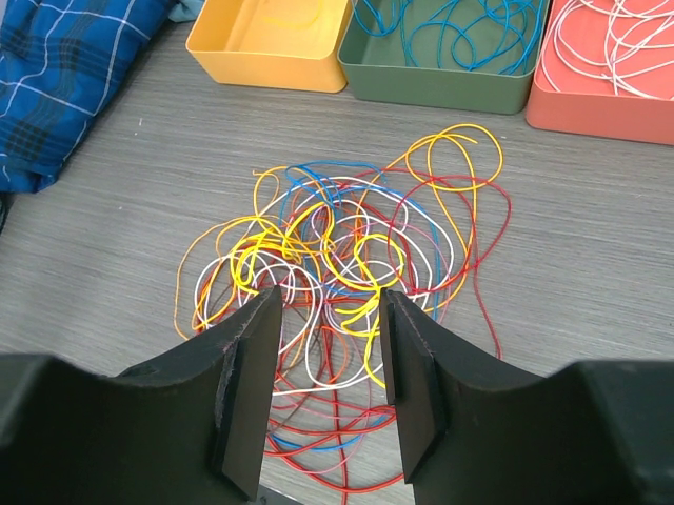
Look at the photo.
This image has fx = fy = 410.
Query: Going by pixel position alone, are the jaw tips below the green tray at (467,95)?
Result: Yes.
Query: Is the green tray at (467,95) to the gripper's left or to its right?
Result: Right.
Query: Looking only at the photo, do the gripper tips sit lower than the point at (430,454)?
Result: No.
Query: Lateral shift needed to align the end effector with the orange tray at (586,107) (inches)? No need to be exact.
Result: Right by 8 in.
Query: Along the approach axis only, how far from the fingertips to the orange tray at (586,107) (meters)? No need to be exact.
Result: 0.23 m.
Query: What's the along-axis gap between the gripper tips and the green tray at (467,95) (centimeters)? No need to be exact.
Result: 28 cm.
